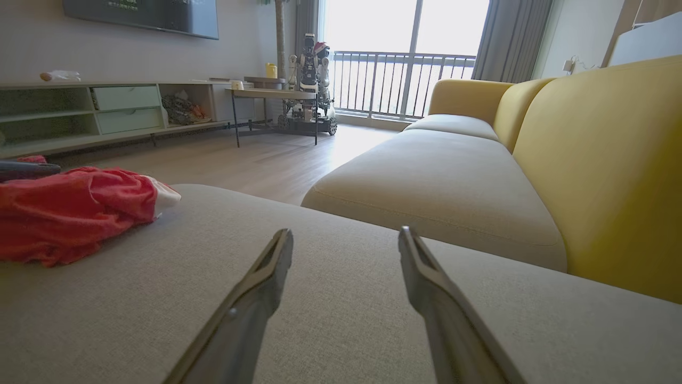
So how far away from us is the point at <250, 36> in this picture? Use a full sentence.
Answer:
The distance from the camera to the point at <250, 36> is 299.9 centimetres.
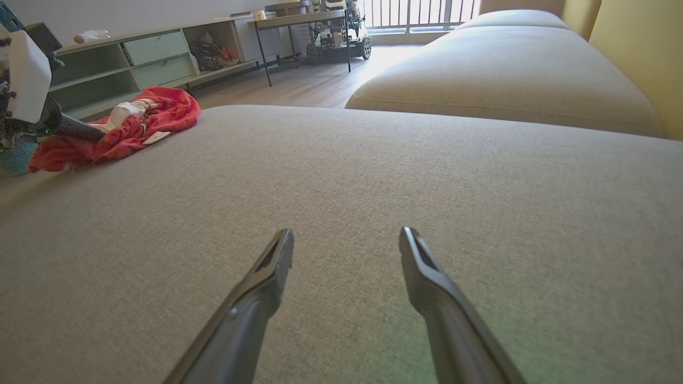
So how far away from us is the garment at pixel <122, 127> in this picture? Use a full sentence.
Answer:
The distance from the camera to the garment at pixel <122, 127> is 31.4 centimetres.
